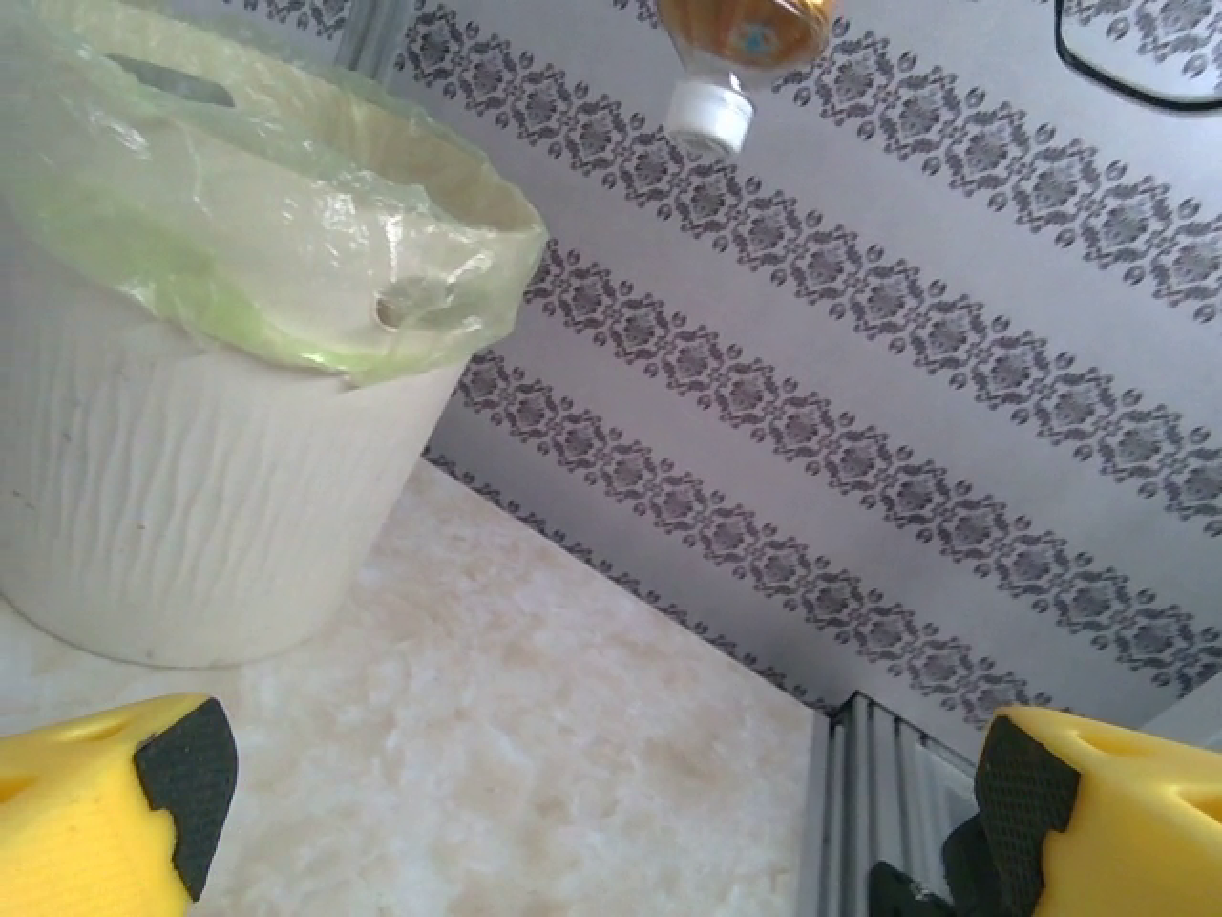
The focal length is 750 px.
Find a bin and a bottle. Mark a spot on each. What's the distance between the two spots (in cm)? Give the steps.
Bin: at (260, 266), depth ≈ 29.1 cm
Bottle: at (736, 46), depth ≈ 26.6 cm
Difference across the image ≈ 19.4 cm
Depth difference = 29.1 - 26.6 = 2.5 cm
Straight-line distance = √(difference across the image² + depth difference²) = √(19.4² + 2.5²) = 19.6 cm
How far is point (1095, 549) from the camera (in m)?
0.646
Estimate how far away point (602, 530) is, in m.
0.794
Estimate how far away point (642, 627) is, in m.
0.677
